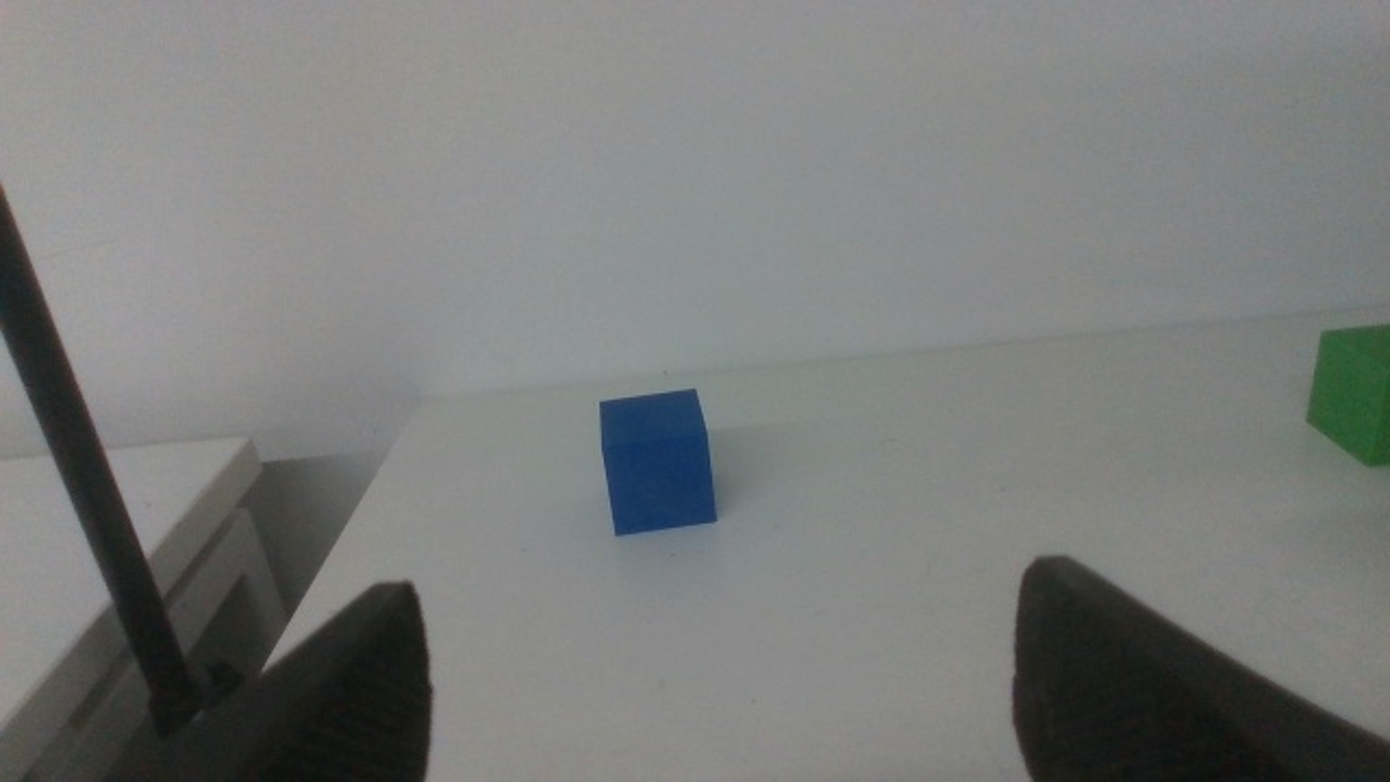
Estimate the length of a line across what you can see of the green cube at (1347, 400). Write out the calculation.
True size ~ 6.2 cm
Edges: (1347, 329), (1347, 452)
Size in pixels = 452 - 329 = 123 px
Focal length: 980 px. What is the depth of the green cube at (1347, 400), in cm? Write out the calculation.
Distance from the camera = focal length * true size / size in pixels = 980 * 6.2 / 123 = 49.4 cm
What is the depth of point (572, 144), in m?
0.599
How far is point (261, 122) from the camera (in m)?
0.590
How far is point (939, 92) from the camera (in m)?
0.587
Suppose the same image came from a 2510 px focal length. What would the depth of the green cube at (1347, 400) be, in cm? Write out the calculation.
Distance from the camera = focal length * true size / size in pixels = 2510 * 6.2 / 123 = 126.5 cm
